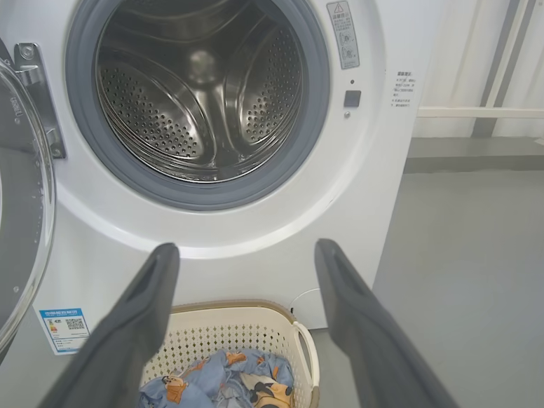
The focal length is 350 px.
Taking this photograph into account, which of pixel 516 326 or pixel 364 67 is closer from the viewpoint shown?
pixel 364 67

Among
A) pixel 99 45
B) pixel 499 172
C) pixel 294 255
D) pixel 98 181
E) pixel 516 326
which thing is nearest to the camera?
pixel 99 45

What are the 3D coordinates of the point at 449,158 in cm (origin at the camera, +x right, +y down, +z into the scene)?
(69.5, -18.1, 139.3)

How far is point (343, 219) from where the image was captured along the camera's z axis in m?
0.55

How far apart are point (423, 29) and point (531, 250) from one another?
820 mm

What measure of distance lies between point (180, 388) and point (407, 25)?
559 millimetres

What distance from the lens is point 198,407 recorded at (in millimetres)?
455

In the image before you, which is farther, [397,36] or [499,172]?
[499,172]

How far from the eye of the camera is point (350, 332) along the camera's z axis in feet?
0.29

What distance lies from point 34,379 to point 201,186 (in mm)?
444

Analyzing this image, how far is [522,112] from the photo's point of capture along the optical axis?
4.736 feet

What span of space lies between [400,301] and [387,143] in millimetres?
424

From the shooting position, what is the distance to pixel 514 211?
1.15 m

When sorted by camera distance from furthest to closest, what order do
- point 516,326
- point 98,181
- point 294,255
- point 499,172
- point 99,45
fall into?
point 499,172
point 516,326
point 294,255
point 98,181
point 99,45

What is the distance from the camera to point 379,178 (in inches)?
20.63

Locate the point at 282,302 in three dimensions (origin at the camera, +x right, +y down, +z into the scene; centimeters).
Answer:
(1.7, 17.3, 62.0)

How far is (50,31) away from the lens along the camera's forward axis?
14.31 inches

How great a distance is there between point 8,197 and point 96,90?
0.17m

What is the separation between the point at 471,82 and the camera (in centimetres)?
138.7

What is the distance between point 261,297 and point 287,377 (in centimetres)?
12.9

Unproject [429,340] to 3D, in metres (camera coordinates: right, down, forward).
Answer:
(0.301, 0.262, 0.689)

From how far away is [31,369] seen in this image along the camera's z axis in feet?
1.93

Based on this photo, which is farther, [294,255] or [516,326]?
[516,326]
